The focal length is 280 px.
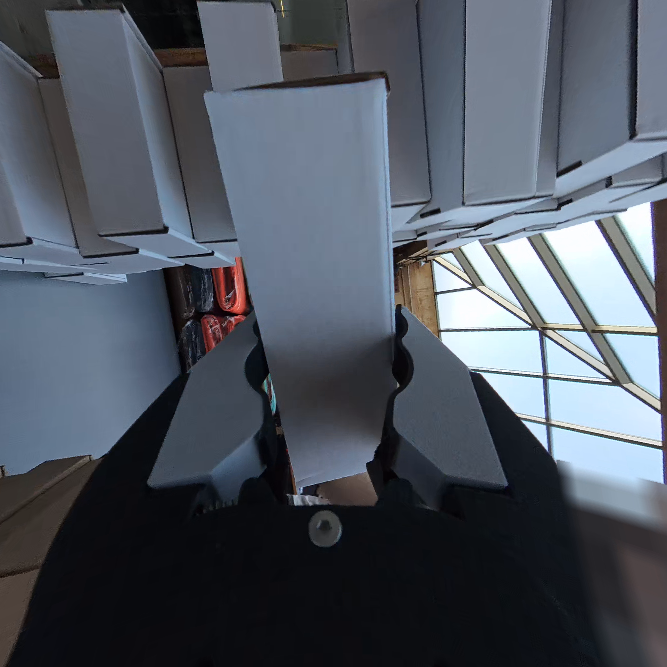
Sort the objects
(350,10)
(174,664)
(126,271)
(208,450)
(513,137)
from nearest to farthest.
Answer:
(174,664)
(208,450)
(513,137)
(350,10)
(126,271)

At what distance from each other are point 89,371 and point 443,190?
57.4cm

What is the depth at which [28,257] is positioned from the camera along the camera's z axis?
0.848 ft

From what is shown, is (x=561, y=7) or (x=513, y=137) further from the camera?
(x=561, y=7)

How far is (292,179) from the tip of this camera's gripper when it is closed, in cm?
7.7

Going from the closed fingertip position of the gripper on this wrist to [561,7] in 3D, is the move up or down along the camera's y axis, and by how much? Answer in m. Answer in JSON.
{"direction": "up", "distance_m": 0.230}

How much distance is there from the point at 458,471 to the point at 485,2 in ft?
0.81

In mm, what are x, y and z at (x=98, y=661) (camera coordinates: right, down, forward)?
(-31, 44, 37)

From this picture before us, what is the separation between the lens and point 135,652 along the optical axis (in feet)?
0.12

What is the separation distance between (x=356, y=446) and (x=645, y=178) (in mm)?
346

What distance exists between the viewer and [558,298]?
4.23 metres

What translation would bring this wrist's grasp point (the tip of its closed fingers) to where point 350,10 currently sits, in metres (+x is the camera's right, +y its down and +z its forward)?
(0.013, -0.225, 0.055)

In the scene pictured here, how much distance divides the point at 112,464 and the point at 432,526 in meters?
0.07

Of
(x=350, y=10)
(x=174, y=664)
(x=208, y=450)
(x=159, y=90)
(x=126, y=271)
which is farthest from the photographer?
(x=126, y=271)

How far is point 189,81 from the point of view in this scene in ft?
0.83

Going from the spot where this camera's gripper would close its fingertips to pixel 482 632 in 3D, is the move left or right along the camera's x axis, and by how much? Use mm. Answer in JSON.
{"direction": "right", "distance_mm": 21}

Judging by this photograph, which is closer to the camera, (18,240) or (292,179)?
(292,179)

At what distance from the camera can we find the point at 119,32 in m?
0.20

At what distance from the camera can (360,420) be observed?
4.89 inches

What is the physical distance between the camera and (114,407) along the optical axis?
51.2 cm

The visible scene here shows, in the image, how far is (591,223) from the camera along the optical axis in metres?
3.16

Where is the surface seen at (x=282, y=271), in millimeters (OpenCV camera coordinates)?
(-17, -21, 94)

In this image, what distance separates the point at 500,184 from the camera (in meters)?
0.19

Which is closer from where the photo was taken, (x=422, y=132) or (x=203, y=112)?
(x=422, y=132)

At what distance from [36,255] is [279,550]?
0.35 meters

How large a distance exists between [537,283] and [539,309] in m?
0.54

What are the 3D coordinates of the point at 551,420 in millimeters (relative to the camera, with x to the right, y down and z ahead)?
(3816, 1526, 4907)
